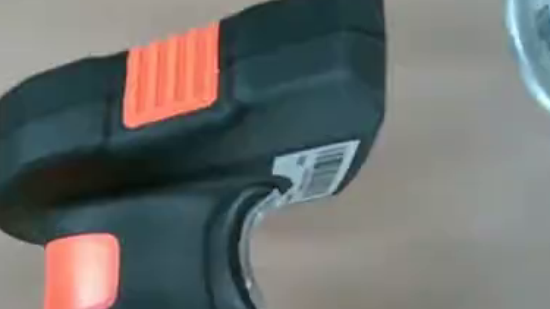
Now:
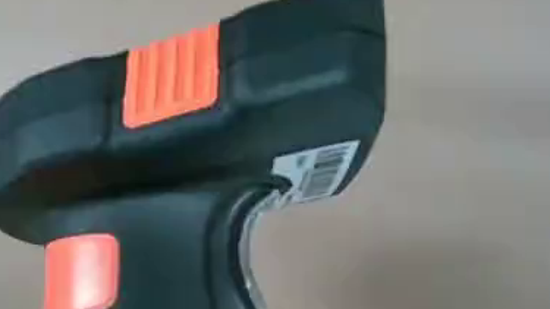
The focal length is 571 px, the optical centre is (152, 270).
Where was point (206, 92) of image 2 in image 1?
moved
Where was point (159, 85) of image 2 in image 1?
moved
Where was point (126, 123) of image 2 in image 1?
moved
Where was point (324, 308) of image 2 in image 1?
hidden
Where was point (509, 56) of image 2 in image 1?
out of view
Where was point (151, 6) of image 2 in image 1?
out of view
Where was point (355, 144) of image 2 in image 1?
on the gripper
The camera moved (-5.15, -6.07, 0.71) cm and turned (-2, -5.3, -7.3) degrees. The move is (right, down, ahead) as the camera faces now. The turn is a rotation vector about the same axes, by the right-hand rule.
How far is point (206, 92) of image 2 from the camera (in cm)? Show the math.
Match in image 1: it moved, so can't triangulate
Depth by eye ≈ 10.8 cm
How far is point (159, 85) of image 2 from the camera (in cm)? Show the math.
Match in image 1: it moved, so can't triangulate
Depth by eye ≈ 11.1 cm
